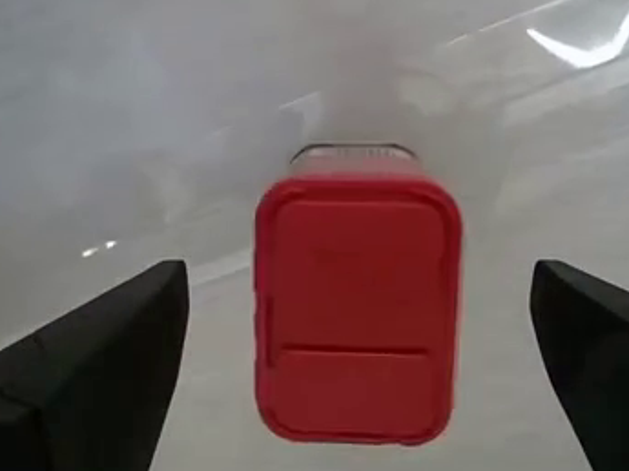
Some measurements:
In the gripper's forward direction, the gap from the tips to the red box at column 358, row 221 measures 0.02 m.
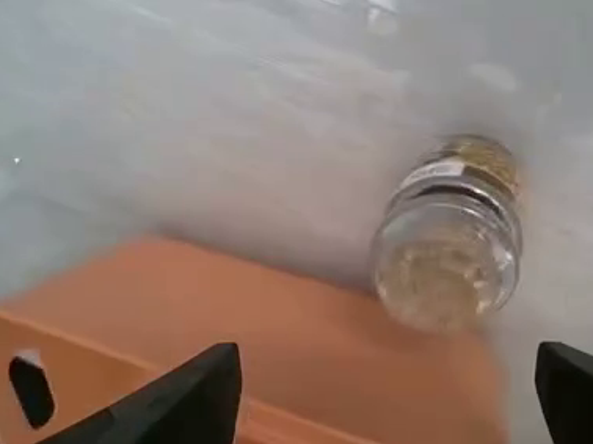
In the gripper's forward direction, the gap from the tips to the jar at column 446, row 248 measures 0.02 m.
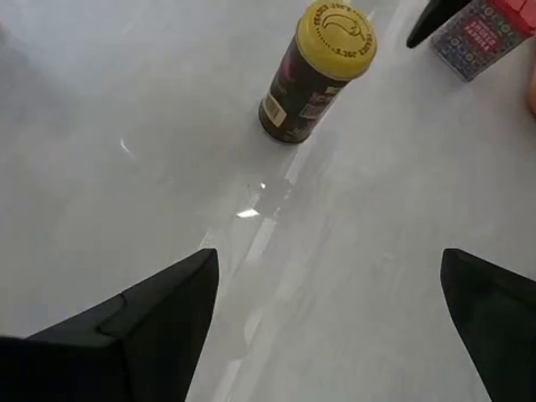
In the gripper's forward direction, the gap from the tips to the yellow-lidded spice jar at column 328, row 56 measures 0.12 m.
